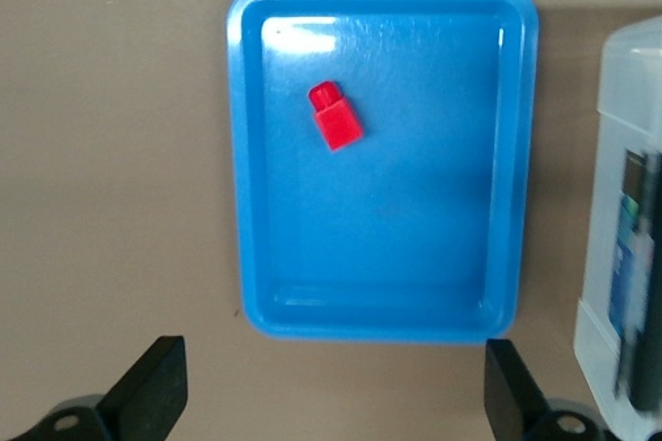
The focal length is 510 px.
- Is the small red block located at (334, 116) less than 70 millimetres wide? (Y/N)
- Y
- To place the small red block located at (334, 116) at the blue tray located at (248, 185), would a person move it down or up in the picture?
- down
